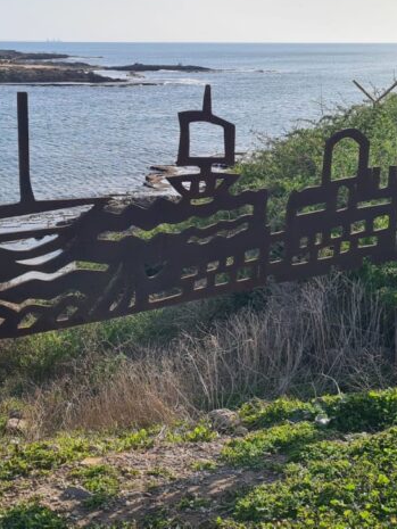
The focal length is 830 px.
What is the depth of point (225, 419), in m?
4.75
